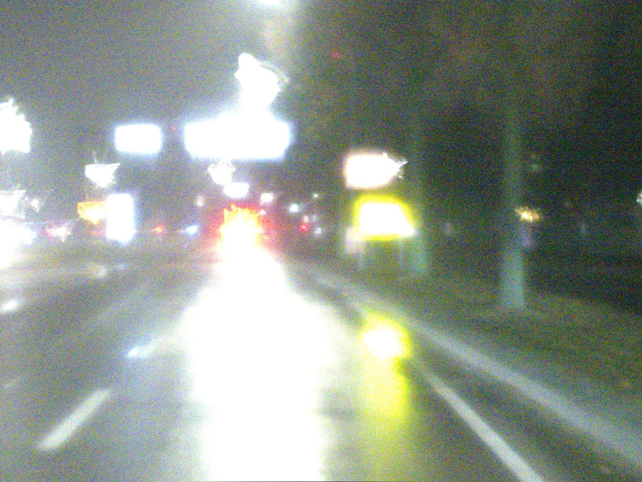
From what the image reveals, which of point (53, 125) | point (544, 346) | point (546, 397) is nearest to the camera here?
point (546, 397)

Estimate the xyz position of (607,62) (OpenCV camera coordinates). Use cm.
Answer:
(373, -231, 1793)

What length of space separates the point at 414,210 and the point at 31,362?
20112 millimetres

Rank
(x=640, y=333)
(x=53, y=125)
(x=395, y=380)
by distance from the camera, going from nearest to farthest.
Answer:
(x=640, y=333), (x=395, y=380), (x=53, y=125)

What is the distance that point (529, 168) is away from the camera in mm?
19524

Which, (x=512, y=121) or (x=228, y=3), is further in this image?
(x=228, y=3)

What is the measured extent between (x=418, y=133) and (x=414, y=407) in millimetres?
6668

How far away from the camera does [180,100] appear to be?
7336 centimetres

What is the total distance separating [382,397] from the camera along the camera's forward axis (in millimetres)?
33769

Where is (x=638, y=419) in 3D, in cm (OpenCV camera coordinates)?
(219, 122, 954)

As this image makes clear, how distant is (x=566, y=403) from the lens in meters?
10.7

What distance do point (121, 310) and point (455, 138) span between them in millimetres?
41730

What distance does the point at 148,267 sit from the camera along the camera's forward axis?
73.6m

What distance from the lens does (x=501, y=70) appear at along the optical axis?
62.9 feet

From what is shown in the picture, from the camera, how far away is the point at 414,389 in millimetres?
33712

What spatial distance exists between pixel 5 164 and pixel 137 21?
40.4 metres

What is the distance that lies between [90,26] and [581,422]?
65.0 meters

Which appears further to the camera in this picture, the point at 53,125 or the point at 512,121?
the point at 53,125

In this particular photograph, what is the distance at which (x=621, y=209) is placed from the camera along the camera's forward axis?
197 ft

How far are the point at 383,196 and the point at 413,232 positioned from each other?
1166 mm

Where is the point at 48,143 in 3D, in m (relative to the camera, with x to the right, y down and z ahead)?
(-14.43, -5.15, 72.56)

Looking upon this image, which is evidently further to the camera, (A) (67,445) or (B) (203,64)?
(B) (203,64)

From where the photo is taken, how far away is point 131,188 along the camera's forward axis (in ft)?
241
